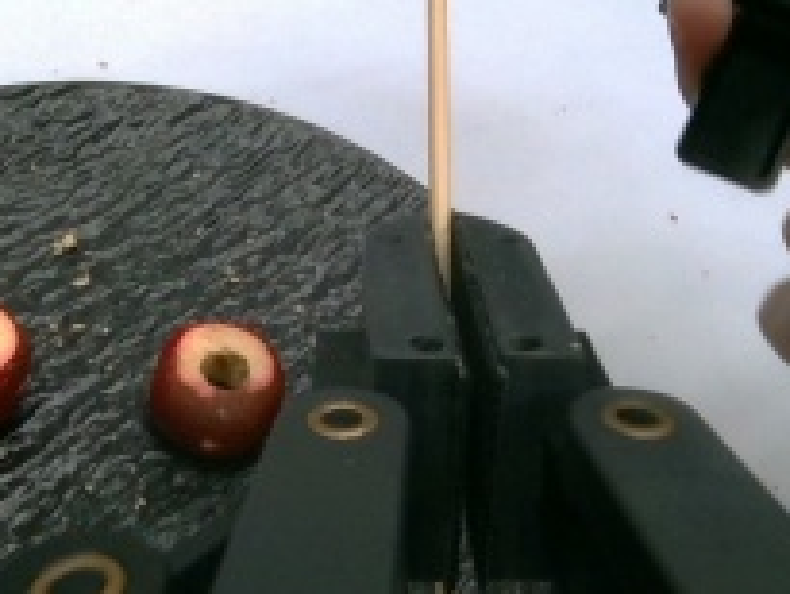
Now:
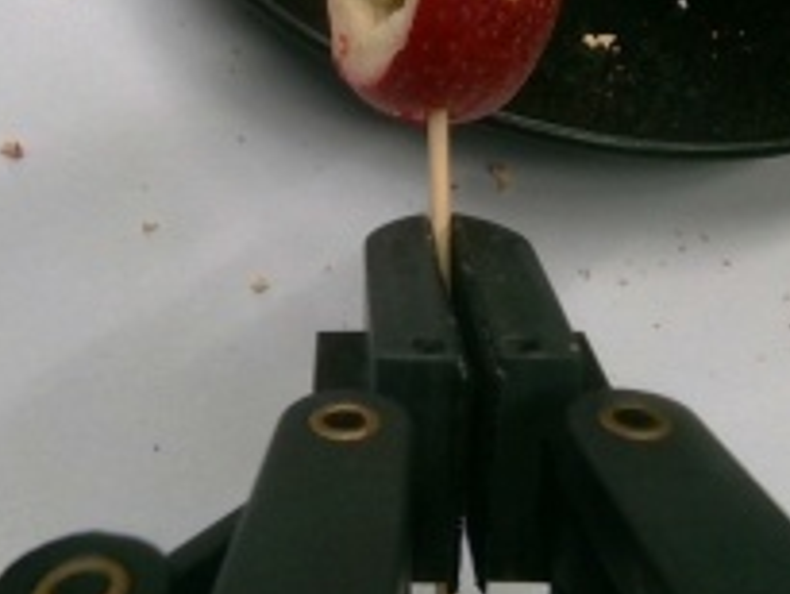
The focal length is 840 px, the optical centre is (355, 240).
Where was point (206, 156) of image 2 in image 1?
out of view
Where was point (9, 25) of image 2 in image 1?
out of view
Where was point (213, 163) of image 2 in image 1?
out of view
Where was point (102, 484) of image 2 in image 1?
out of view
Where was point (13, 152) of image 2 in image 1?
out of view
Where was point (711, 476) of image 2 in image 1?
on the gripper
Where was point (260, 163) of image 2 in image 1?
out of view
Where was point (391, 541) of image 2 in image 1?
on the gripper
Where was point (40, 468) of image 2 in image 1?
out of view
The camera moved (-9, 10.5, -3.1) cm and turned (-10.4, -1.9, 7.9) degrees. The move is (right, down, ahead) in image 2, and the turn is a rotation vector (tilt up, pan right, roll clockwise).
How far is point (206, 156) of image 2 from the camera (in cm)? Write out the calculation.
In image 1: out of view, so can't triangulate
Depth by eye ≈ 16.8 cm
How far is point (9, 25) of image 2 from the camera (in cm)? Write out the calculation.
In image 1: out of view, so can't triangulate
Depth by eye ≈ 18.2 cm
